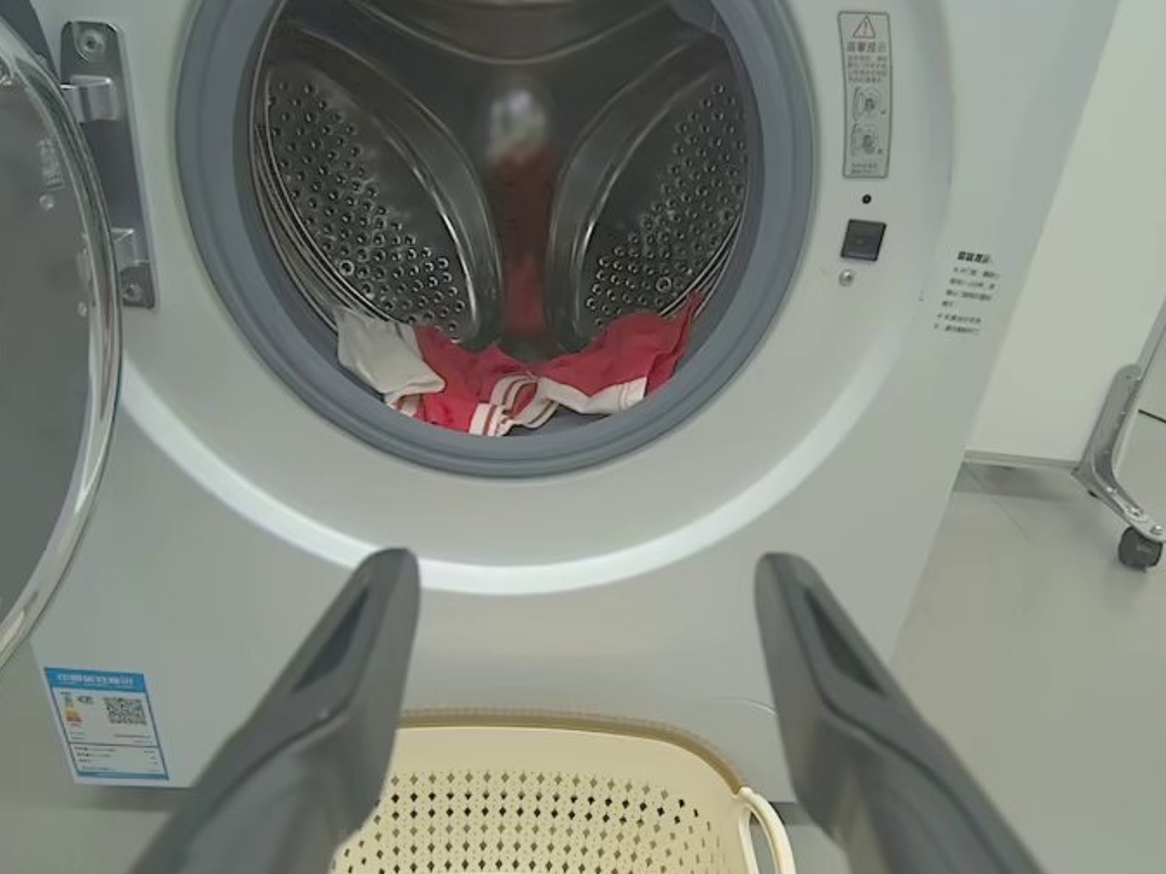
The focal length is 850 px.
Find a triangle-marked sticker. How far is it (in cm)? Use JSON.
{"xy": [865, 92], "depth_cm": 42.3}
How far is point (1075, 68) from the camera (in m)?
0.410
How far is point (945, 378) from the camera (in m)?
0.491
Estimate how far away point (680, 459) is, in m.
0.524
